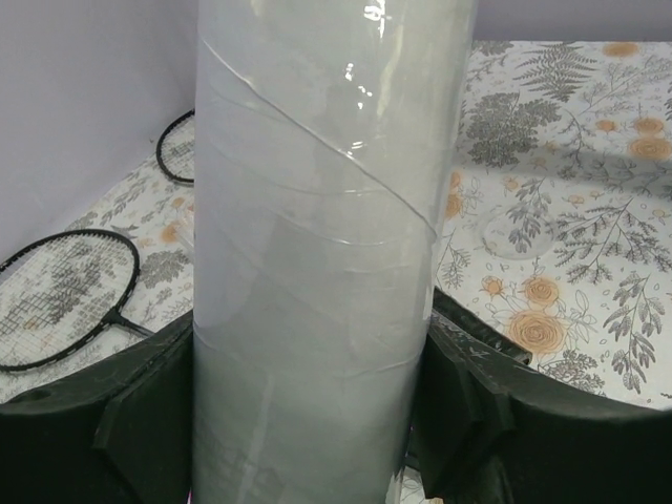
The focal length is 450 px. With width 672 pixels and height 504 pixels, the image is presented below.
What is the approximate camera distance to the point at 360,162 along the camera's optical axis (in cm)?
8.3

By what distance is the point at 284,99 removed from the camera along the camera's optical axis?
0.263 ft

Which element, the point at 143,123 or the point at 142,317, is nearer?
the point at 142,317

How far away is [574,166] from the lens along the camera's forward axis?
1.561 ft

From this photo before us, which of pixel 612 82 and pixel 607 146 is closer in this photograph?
pixel 607 146

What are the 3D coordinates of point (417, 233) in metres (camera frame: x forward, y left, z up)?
(0.093, -0.016, 0.004)

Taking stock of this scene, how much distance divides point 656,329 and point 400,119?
0.353 meters

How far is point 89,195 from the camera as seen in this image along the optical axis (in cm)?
64.2

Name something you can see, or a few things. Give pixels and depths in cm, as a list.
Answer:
- tube [324, 232]: 8.5 cm

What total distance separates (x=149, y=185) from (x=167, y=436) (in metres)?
0.605

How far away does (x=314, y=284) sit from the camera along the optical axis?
3.44 inches

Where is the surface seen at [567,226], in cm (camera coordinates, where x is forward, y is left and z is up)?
(42.5, -21.5, 2.4)

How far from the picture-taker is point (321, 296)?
3.47 inches

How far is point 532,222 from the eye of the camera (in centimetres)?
43.7

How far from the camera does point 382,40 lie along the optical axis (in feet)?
0.258

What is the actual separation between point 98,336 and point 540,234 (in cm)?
44.9

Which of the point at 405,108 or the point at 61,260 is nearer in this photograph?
the point at 405,108

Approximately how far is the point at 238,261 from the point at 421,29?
2.16 inches
